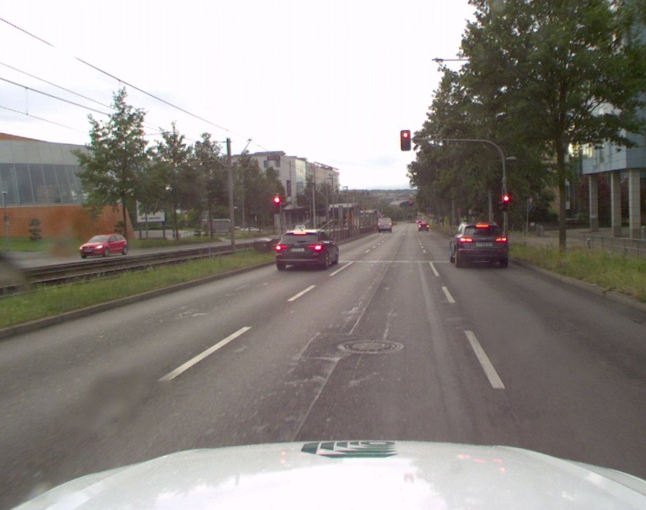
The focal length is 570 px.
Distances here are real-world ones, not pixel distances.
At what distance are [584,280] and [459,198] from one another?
140 feet

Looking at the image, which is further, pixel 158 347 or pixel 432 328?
pixel 432 328

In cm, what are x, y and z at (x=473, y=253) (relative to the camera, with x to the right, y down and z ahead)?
(532, -7, 1996)

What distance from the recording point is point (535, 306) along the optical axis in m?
10.5

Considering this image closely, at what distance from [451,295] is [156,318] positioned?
20.3 feet

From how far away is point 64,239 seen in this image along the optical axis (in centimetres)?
6288

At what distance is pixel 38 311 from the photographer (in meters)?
9.74

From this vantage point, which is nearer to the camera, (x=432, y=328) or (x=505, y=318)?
(x=432, y=328)

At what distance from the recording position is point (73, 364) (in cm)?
654

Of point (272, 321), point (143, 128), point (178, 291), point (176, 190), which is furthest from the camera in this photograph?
point (176, 190)

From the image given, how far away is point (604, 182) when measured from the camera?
229ft

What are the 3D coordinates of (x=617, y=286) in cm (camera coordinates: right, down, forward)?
(621, 63, 1191)

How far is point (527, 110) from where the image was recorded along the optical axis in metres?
20.2

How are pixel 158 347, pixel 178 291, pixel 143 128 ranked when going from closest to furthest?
pixel 158 347
pixel 178 291
pixel 143 128

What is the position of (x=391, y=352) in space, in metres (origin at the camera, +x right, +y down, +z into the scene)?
(0.84, 1.15, 6.93)

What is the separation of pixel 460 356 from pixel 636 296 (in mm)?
5728

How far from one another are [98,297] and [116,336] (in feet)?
11.2

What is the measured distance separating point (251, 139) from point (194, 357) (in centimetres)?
3224

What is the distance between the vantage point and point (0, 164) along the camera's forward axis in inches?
2456

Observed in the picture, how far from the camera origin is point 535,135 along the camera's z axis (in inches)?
823

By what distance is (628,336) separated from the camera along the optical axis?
7.69m

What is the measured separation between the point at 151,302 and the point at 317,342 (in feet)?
17.8

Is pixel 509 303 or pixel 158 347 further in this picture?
pixel 509 303
